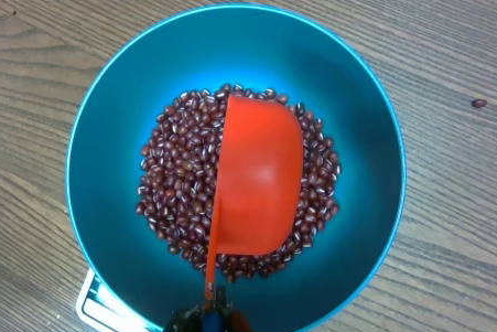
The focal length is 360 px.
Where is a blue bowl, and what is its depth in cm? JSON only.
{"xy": [256, 45], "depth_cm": 19.7}
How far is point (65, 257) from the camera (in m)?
0.293
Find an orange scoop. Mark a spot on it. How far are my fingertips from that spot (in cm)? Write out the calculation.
Where the fingertips would meet: at (218, 328), depth ≈ 9.5 cm
Orange scoop: at (260, 163), depth ≈ 11.8 cm
Ahead = object depth - fingertip depth = 11.8 - 9.5 = 2.3 cm
Right of the fingertips ≈ 1.4 cm
Down from the fingertips ≈ -4.6 cm
Distance = √(ahead² + right² + down²) = √(2.3² + 1.4² + (-4.6)²) = 5.3 cm
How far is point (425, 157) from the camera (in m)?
0.256
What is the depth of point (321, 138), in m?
0.218
